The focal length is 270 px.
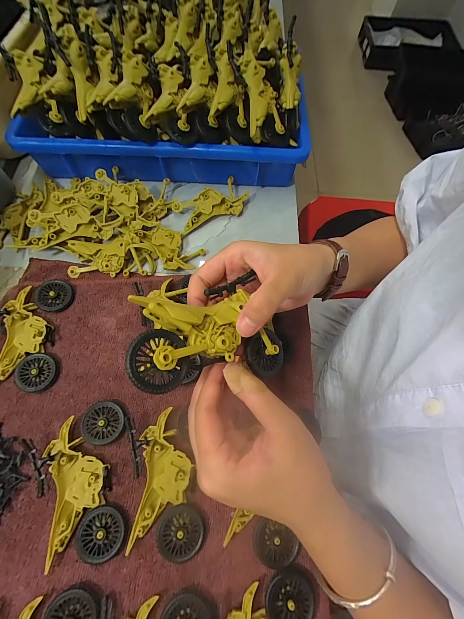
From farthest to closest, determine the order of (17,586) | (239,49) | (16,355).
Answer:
(239,49) → (16,355) → (17,586)

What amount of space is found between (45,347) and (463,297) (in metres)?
0.36

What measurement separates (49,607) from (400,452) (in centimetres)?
28.0

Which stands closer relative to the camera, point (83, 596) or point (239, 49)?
point (83, 596)

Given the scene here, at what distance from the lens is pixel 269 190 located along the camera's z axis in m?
0.38

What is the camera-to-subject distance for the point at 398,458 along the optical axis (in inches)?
7.39

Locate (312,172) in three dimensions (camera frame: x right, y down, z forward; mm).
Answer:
(438, -747, 1446)

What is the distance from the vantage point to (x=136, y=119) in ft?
0.96

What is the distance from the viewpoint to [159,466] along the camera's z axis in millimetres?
234

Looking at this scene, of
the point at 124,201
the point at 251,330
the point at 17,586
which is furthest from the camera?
the point at 124,201

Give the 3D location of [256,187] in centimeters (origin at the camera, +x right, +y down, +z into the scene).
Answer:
(3.4, -17.2, 37.5)

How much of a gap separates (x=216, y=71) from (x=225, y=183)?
0.386 feet

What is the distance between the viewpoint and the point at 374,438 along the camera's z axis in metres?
0.22

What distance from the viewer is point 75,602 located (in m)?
0.20

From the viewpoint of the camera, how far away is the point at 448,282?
0.19 meters

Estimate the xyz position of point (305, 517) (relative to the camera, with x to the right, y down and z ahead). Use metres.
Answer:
(0.043, 0.121, 0.155)

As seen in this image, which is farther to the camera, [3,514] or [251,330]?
[3,514]

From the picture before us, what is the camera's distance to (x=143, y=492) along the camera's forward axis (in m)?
0.23

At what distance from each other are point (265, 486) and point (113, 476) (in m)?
0.16

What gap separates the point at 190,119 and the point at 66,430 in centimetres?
34.6

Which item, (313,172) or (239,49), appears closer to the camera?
(239,49)

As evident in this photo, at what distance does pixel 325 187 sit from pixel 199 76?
1.38 meters

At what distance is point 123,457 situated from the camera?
0.24 metres
